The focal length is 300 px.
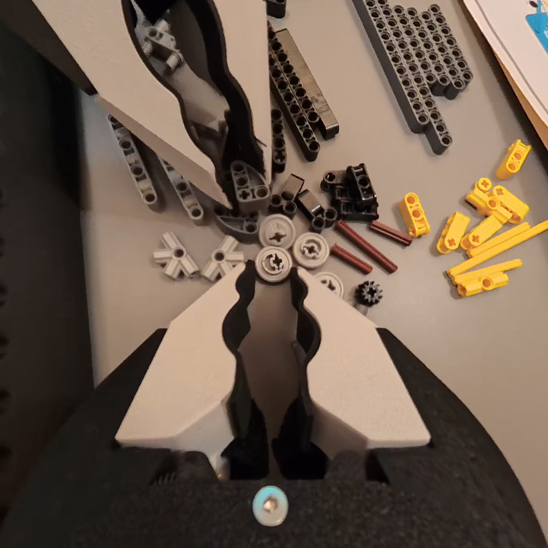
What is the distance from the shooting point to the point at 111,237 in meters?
0.15

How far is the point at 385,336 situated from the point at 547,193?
6.51 inches

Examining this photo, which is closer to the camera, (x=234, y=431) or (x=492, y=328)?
(x=234, y=431)

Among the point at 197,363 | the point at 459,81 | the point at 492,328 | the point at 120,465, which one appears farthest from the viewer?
the point at 459,81

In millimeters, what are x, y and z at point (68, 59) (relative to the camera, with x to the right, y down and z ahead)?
(-63, -65, 98)

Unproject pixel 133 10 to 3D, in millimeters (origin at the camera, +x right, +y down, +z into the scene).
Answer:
(-75, -140, 175)

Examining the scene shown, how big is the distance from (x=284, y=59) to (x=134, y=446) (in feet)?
0.67

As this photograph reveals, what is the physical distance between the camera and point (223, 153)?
0.17m

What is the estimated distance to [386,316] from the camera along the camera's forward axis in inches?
6.01

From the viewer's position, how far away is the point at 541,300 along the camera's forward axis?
0.522 feet

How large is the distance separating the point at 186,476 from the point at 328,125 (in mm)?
173

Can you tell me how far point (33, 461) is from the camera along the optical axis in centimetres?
11.0

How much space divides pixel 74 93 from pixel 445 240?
21.6cm

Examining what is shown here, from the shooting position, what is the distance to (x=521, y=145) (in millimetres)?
176

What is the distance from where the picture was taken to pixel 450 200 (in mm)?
172

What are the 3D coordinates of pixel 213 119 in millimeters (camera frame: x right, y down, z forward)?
(-33, -84, 174)

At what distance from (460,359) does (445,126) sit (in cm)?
12.9

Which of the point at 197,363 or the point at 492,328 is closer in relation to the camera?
the point at 197,363

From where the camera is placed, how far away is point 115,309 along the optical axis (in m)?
0.15

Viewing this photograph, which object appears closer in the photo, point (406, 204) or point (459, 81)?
point (406, 204)

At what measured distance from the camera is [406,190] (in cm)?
17.2

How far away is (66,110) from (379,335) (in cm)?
19.0

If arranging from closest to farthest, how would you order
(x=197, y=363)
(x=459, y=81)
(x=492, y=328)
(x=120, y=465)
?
(x=120, y=465), (x=197, y=363), (x=492, y=328), (x=459, y=81)
